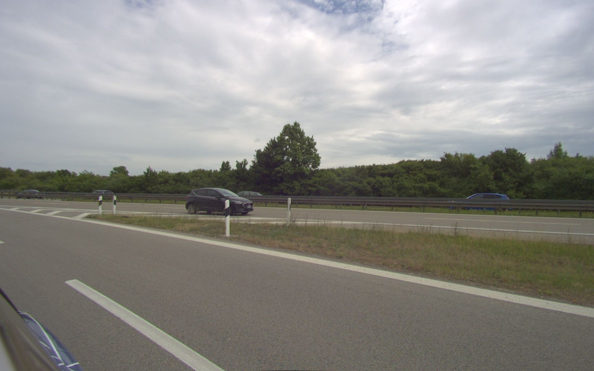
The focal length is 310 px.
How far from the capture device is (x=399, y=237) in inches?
347

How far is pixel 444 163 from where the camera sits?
4171cm

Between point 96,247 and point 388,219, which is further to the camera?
point 388,219

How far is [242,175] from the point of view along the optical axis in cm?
5289

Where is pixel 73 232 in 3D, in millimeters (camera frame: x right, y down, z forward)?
(-7596, 1629, 10717)

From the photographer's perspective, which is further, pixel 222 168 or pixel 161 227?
pixel 222 168

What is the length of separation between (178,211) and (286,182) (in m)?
29.6

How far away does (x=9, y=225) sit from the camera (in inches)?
518

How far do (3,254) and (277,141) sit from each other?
4127 centimetres

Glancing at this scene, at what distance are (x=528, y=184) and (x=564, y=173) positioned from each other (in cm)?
308

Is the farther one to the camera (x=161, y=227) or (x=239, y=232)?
(x=161, y=227)

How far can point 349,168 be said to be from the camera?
47.2 m

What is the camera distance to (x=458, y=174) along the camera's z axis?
1586 inches

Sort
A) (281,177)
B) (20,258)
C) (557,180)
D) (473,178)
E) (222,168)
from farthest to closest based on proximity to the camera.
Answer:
1. (222,168)
2. (281,177)
3. (473,178)
4. (557,180)
5. (20,258)

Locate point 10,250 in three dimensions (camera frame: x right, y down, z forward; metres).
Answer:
(-7.00, 1.60, 7.65)

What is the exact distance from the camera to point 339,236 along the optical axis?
918 centimetres

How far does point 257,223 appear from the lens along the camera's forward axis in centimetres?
1250

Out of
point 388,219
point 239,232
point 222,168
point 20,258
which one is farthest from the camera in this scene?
point 222,168

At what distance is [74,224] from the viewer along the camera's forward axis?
1324 centimetres

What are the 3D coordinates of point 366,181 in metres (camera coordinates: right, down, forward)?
(9.72, -0.34, 40.38)

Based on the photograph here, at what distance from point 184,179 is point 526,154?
169ft

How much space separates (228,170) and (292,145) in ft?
50.7

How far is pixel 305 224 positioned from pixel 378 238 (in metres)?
4.20
